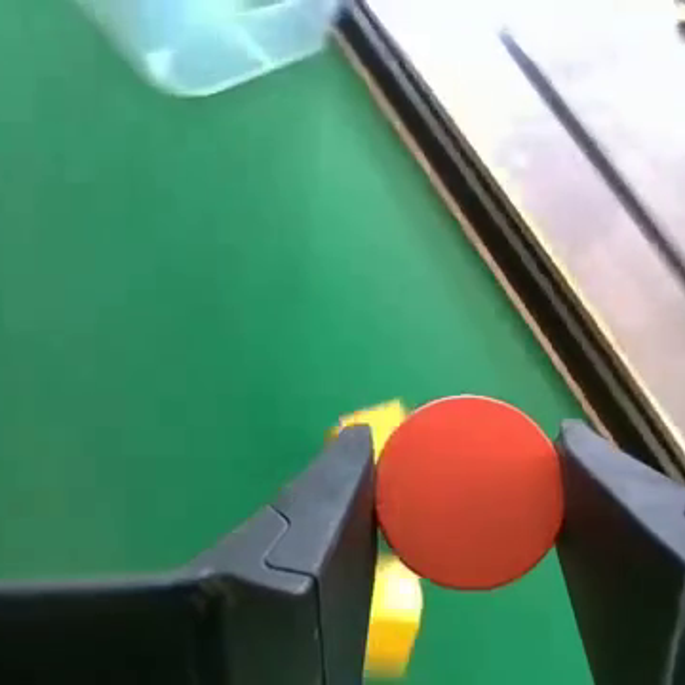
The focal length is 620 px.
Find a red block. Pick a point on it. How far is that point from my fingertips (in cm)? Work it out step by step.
Where the fingertips would meet: pixel (471, 447), depth ≈ 10.9 cm
Red block: pixel (469, 489), depth ≈ 9.1 cm
Forward = object depth - fingertip depth = 9.1 - 10.9 = -1.8 cm
Right of the fingertips ≈ -0.2 cm
Down from the fingertips ≈ 0.3 cm
Total distance = sqrt(forward^2 + right^2 + down^2) = sqrt((-1.8)^2 + (-0.2)^2 + 0.3^2) = 1.8 cm
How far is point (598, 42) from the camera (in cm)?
214.0
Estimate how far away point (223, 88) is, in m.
0.348
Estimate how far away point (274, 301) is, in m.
0.303
